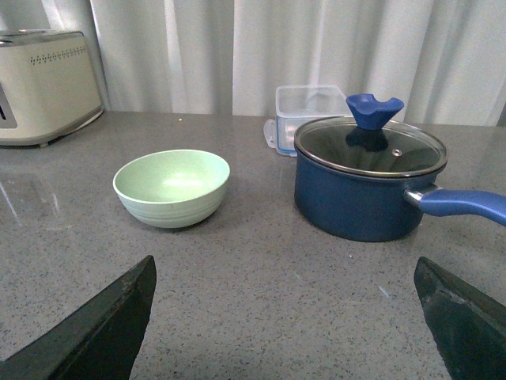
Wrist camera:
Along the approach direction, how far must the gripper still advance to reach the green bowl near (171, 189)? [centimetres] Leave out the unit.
28.7

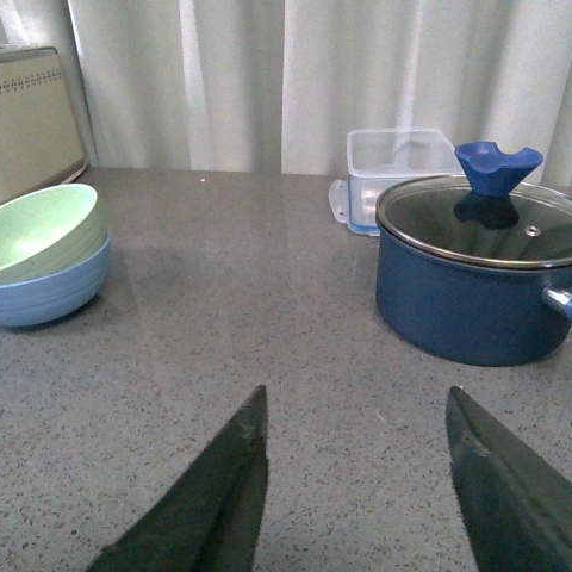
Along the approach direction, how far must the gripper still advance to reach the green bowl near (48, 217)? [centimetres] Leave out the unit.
32.6

